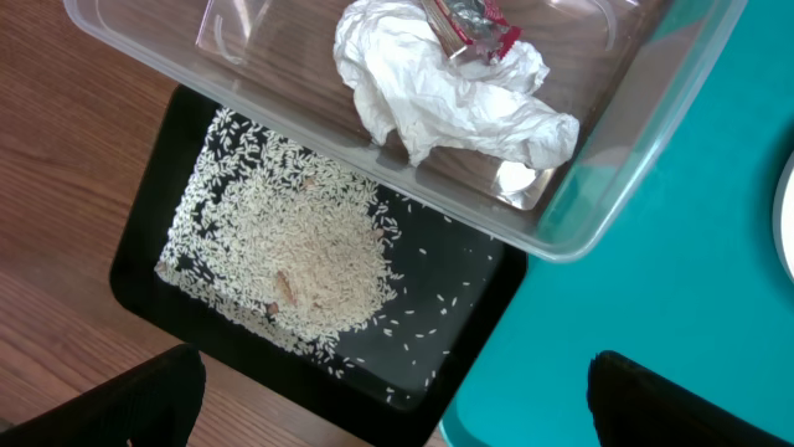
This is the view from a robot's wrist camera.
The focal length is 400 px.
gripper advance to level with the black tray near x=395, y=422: 14.8 centimetres
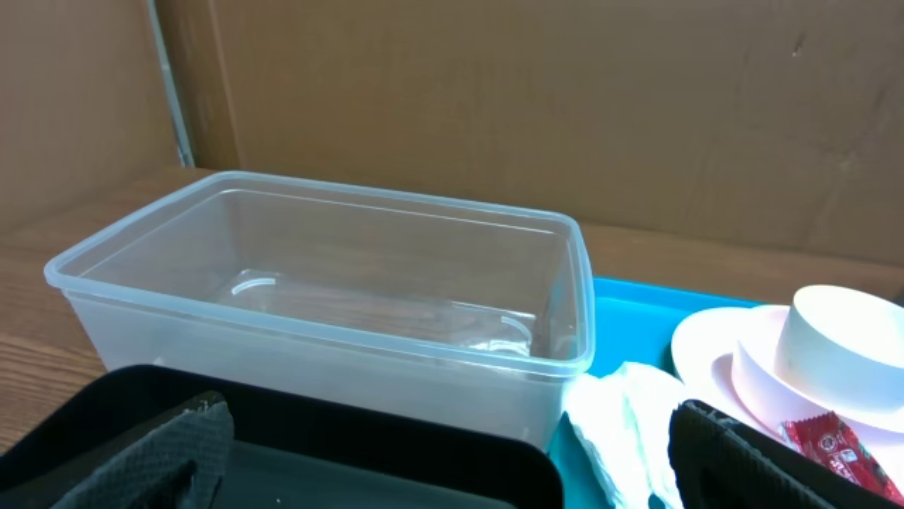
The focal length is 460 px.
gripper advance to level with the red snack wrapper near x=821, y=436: 10.8 centimetres
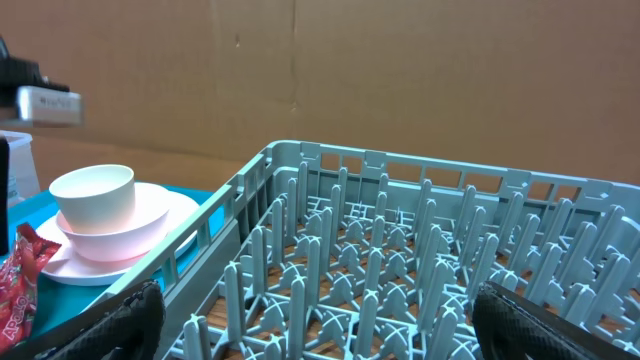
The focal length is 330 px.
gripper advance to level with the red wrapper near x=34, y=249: 18.4 centimetres
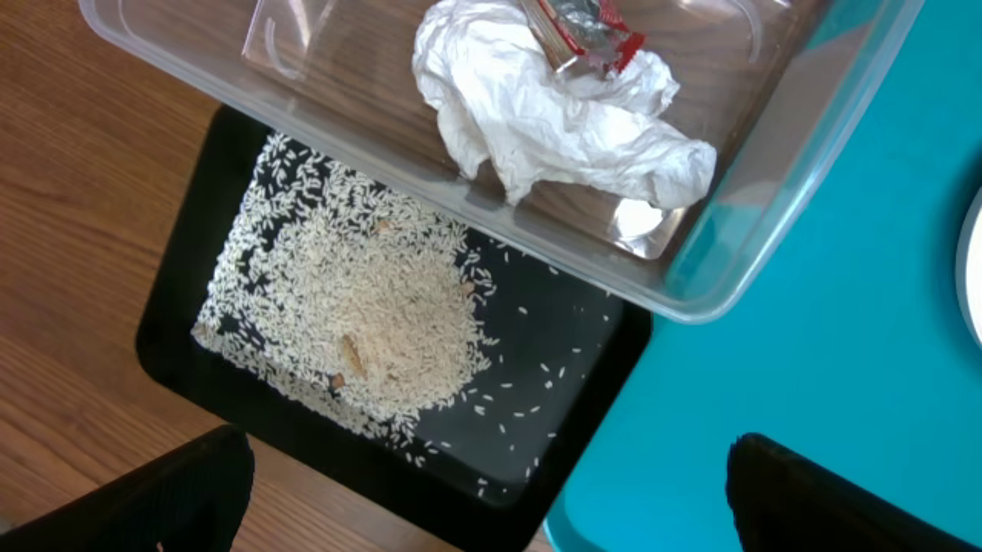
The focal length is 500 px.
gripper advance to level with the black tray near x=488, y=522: 14.8 centimetres
